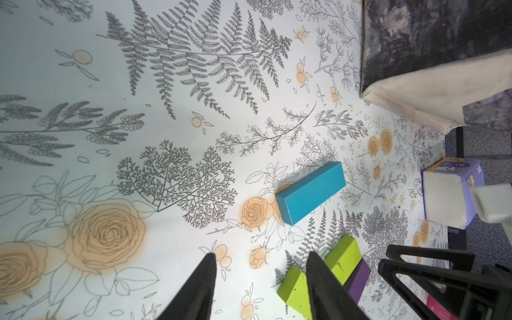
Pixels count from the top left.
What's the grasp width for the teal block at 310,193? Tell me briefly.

I'd put it at 32 mm.

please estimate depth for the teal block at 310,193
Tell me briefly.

Roughly 184 mm.

